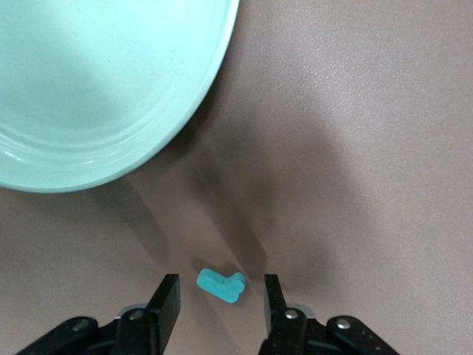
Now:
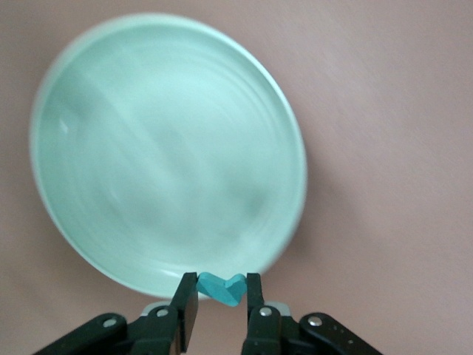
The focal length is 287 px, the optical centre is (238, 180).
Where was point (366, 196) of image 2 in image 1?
[348, 58]
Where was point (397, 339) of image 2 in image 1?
[372, 295]
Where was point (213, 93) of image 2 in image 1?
out of view
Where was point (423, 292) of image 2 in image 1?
[418, 224]
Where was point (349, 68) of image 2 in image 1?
out of view
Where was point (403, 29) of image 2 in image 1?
out of view
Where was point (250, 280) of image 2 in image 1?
on the gripper
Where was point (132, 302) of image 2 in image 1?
[0, 218]
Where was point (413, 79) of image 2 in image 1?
out of view
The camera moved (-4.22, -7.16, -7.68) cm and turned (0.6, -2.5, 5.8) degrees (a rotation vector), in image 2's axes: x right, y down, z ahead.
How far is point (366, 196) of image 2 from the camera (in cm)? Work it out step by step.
Same point in image 1: (348, 58)
Lens distortion: small
With the camera's turn undone = (348, 58) rotated by (-0.6, 2.5, -5.8) degrees = (349, 48)
Shift in y = 48 - 196 = -148 px
Pixels from centre = 48 - 180 = -132 px
Depth = (focal length * move down - pixels from centre * move ahead) / shift = (287 * (-7.16) - (-132) * (-7.68)) / (-148) = (-2054.92 - 1013.76) / (-148) = -3068.68 / (-148) = 20.7 cm
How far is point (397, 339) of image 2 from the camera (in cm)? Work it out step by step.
Same point in image 1: (372, 295)
Lens distortion: small
With the camera's turn undone = (372, 295) rotated by (-0.6, 2.5, -5.8) degrees = (400, 286)
Shift in y = 286 - 339 = -53 px
Pixels from centre = 286 - 180 = 106 px
Depth = (focal length * move down - pixels from centre * move ahead) / shift = (287 * (-7.16) - 106 * (-7.68)) / (-53) = (-2054.92 - (-814.08)) / (-53) = -1240.84 / (-53) = 23.4 cm
